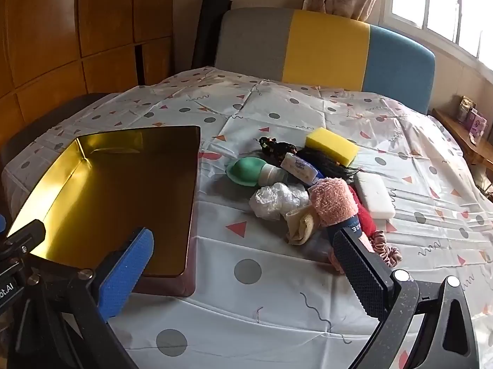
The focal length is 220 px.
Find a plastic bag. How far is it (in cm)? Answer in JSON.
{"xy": [270, 201], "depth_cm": 26.1}
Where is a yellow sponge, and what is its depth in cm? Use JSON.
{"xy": [321, 139], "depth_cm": 41.4}
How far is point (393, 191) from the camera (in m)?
0.345
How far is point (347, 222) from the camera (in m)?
0.218
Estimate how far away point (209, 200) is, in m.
0.307
